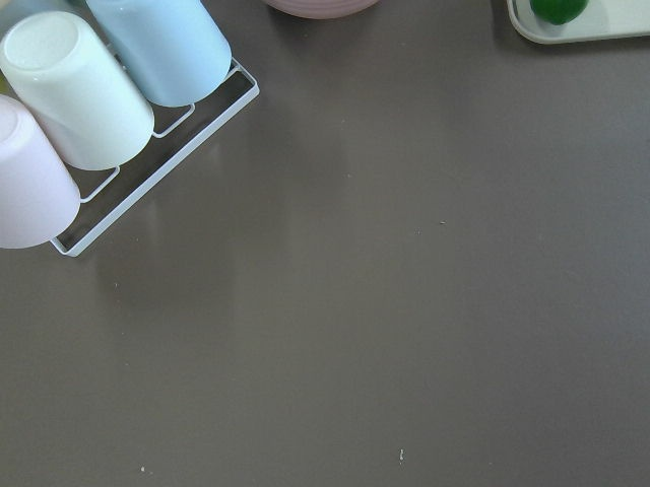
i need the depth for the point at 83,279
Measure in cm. 41.0
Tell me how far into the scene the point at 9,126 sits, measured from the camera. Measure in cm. 27.9
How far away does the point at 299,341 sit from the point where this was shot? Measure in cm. 39.3
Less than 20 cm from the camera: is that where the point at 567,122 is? no
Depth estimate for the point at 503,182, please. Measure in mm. 411
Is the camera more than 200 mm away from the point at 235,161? yes
